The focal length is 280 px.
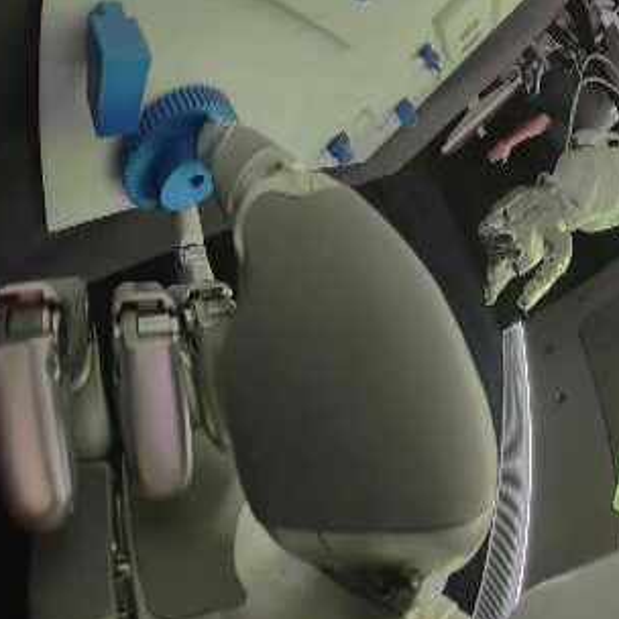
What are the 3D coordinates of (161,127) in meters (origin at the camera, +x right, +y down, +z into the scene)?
(-0.059, -0.059, 0.089)

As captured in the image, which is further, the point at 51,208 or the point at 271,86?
the point at 271,86

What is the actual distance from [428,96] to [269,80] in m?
0.301

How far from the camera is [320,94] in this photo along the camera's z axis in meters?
0.155

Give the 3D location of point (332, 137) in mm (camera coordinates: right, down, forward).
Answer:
(24, -123, 229)

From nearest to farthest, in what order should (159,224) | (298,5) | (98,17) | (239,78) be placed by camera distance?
(98,17), (298,5), (239,78), (159,224)

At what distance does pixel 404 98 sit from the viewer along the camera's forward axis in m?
0.256

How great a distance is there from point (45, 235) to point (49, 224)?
0.057 feet

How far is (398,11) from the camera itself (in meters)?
0.115

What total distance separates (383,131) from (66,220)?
1.129ft

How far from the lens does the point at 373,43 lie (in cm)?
13.4

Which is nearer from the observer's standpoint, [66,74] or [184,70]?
[66,74]

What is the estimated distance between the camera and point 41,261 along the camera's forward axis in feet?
0.363

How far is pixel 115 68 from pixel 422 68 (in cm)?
27.2

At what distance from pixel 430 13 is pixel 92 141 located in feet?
0.702

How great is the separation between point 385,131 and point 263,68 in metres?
0.262

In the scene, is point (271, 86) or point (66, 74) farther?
point (271, 86)

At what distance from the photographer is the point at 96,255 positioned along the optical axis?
0.495ft

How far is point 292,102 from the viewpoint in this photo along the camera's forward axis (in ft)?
0.474

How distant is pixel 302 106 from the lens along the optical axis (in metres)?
0.155

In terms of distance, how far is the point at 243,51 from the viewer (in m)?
0.089

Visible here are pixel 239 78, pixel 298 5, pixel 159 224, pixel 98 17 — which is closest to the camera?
pixel 98 17

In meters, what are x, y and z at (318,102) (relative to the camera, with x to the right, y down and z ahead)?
(0.009, -0.110, 0.163)
